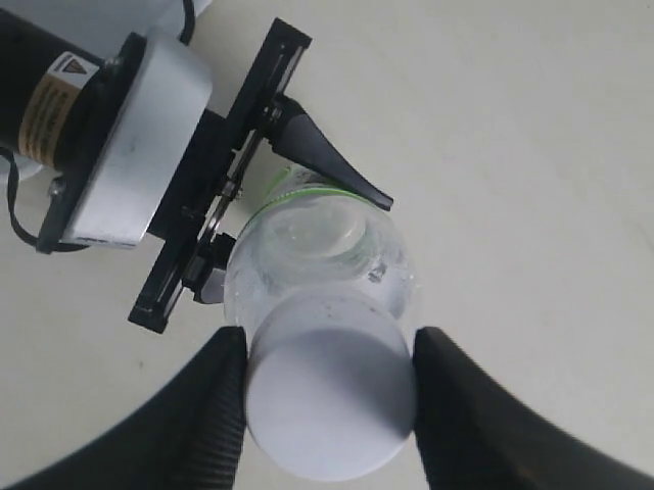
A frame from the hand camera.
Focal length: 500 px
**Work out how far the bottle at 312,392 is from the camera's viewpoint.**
3 inches

